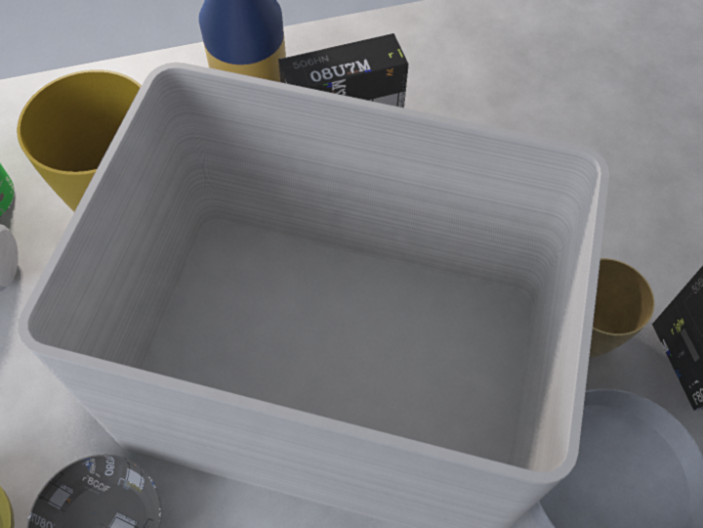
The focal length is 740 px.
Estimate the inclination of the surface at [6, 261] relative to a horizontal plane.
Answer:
roughly 90 deg
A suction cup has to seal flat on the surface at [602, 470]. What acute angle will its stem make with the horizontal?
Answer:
roughly 90 deg
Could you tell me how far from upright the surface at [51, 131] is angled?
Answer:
roughly 6 deg
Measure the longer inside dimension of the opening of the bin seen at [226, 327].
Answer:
roughly 281 millimetres
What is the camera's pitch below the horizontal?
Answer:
roughly 61 deg
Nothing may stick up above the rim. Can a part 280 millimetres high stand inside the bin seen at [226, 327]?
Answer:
nope
